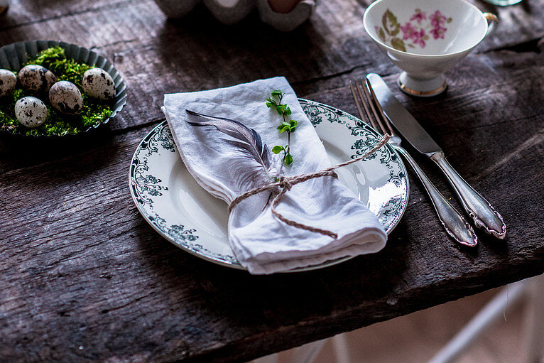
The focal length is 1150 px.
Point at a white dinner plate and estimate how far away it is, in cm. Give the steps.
Position in the image: (211, 213)
Opposite edges: (136, 202), (403, 164)
Apparent span = √((403 - 136)² + (202 - 164)²) = 270 px
Physical span ≈ 20.4 cm
Depth = focal length · physical span / apparent span = 1150 · 20.4 / 270 = 86.9 cm
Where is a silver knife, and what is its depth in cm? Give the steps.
Position in the image: (438, 157)
Opposite edges: (368, 75), (503, 238)
Apparent span = √((503 - 368)² + (238 - 75)²) = 212 px
Physical span ≈ 17.0 cm
Depth = focal length · physical span / apparent span = 1150 · 17.0 / 212 = 92.2 cm
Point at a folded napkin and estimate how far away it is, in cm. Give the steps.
Position in the image: (248, 174)
Opposite edges: (186, 93), (342, 257)
Apparent span = √((342 - 186)² + (257 - 93)²) = 226 px
Physical span ≈ 16.8 cm
Depth = focal length · physical span / apparent span = 1150 · 16.8 / 226 = 85.5 cm
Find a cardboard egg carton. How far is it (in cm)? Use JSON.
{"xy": [246, 0], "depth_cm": 103.7}
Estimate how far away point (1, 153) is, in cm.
91.0
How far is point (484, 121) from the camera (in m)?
0.971
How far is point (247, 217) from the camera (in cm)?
83.9
